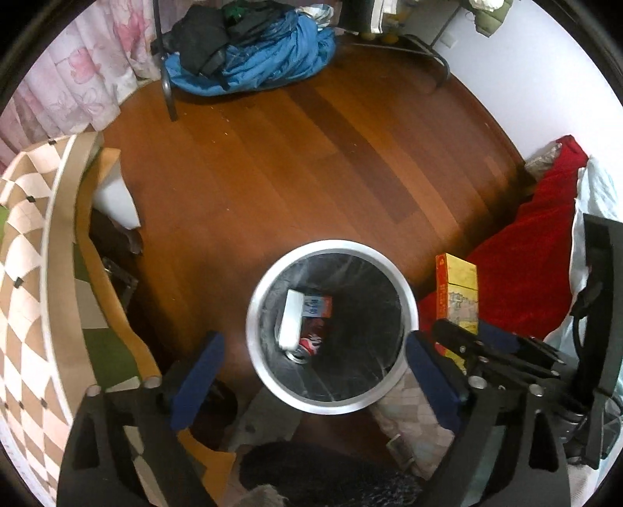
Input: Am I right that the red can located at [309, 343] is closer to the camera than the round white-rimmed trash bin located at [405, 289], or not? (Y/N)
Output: N.
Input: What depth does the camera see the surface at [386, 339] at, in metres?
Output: About 0.377 metres.
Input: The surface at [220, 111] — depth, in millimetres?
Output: About 647 millimetres.
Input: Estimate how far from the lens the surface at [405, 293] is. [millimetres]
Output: About 339 millimetres.
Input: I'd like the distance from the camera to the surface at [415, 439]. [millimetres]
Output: About 211 millimetres.
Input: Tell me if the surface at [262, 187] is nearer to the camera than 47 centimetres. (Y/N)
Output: N.
